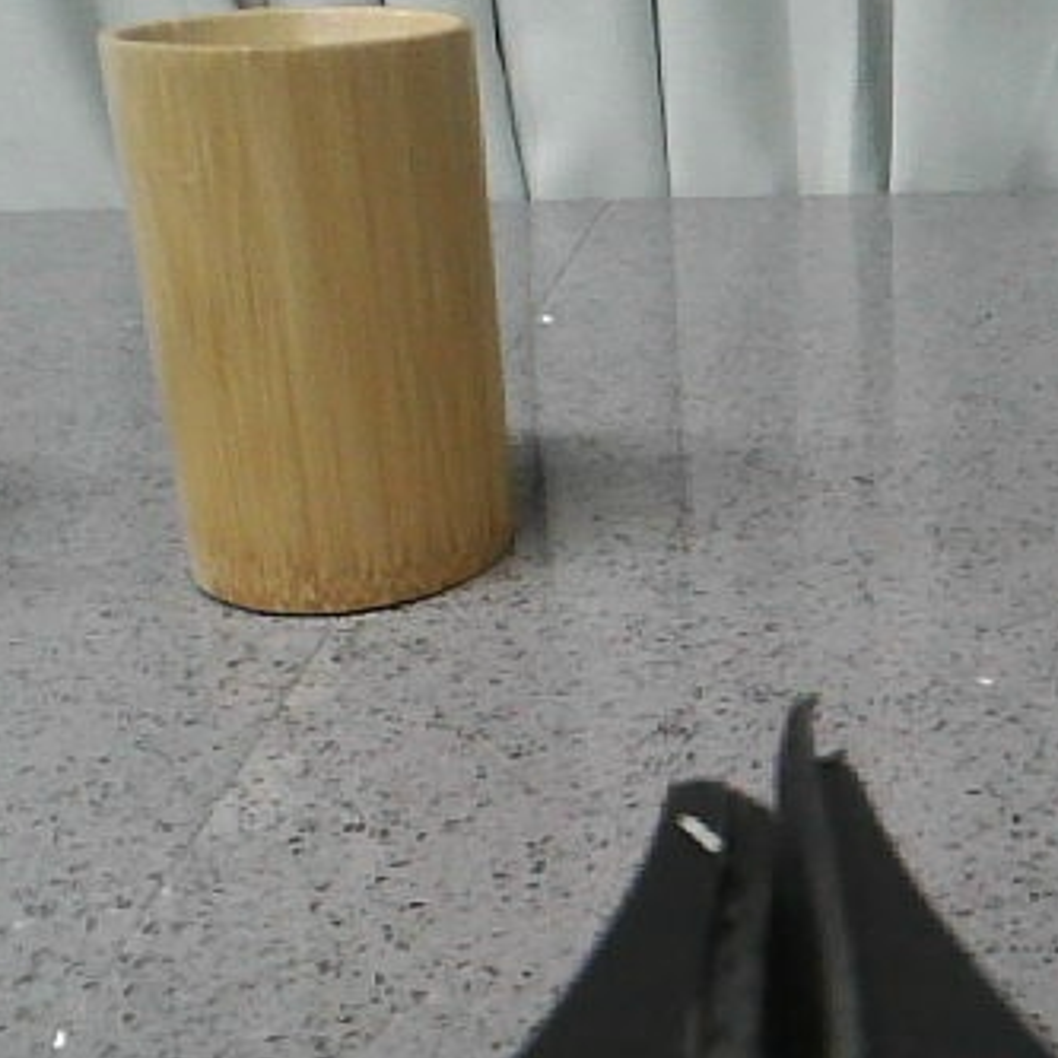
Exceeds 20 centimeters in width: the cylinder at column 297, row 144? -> No
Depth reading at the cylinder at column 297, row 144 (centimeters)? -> 32.7 centimeters
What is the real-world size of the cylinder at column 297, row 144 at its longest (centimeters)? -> 15.0 centimeters
